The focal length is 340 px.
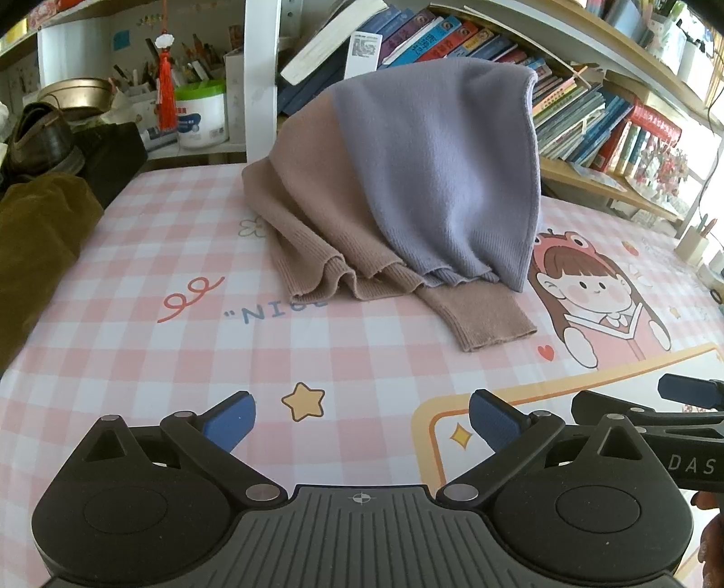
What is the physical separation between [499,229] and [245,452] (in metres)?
0.261

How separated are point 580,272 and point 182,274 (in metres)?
0.413

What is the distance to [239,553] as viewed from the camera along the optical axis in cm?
4.2

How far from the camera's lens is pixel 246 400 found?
12.1cm

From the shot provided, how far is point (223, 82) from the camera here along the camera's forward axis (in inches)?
15.27

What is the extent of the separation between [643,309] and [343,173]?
380 millimetres

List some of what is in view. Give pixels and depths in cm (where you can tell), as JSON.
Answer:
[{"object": "white tub", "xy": [199, 113], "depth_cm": 38.7}, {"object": "olive garment", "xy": [36, 244]}, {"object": "pink checked tablecloth", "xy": [136, 344], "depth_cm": 20.3}, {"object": "tan ribbed cuff", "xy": [480, 317], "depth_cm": 25.2}]

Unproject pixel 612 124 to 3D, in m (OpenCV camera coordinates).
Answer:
(0.477, -0.362, 0.442)

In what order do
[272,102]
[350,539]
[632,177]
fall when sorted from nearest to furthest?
1. [350,539]
2. [272,102]
3. [632,177]

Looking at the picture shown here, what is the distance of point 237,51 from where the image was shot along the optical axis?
1.162 ft

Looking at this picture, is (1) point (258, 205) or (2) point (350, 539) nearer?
(2) point (350, 539)

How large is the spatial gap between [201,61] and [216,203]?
0.342 metres

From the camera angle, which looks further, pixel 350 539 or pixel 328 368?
pixel 328 368

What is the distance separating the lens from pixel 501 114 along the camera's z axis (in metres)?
0.224

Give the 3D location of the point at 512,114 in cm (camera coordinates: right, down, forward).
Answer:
(11.8, -15.7, 21.7)

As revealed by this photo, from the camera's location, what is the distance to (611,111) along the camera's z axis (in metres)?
0.435

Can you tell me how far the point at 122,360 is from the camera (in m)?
0.192

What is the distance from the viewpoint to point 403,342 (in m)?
0.236
